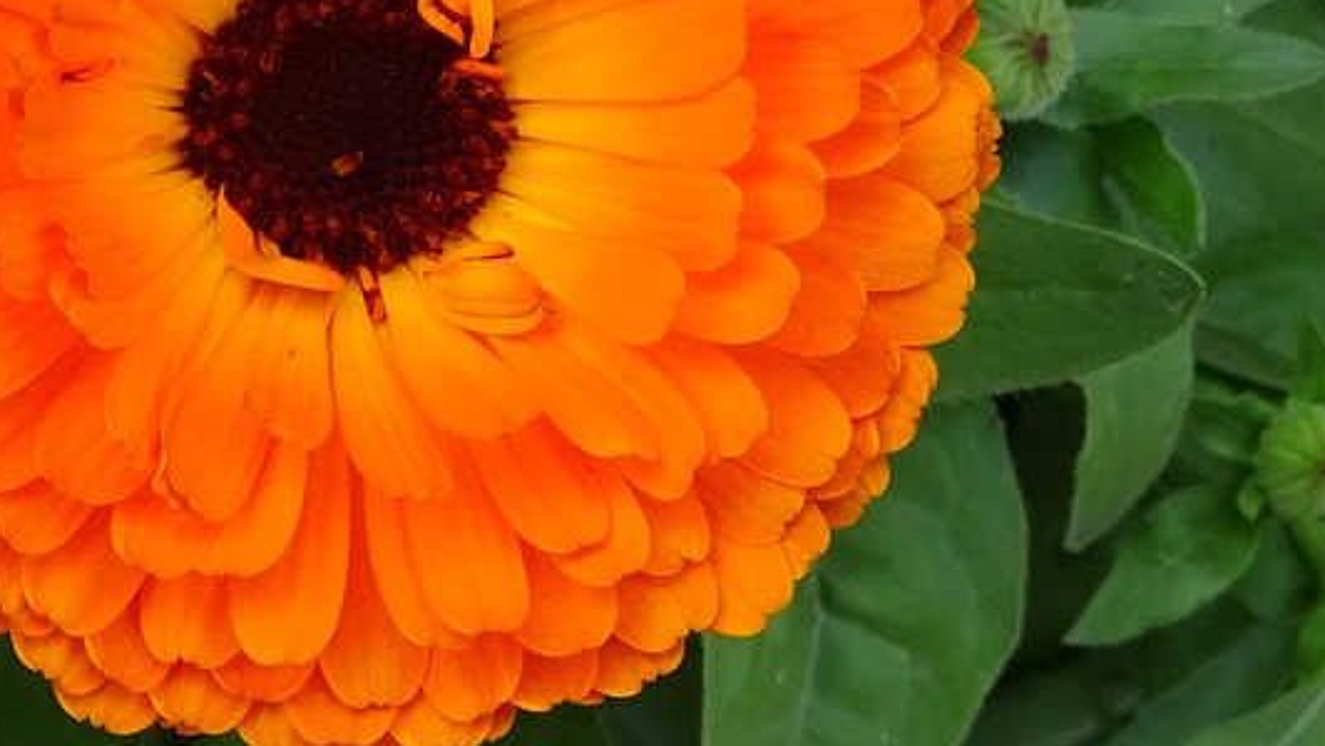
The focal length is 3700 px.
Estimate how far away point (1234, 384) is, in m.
0.263
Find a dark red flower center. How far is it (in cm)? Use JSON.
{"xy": [346, 120], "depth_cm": 22.1}
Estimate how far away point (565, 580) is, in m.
0.200
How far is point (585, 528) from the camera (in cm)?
19.8
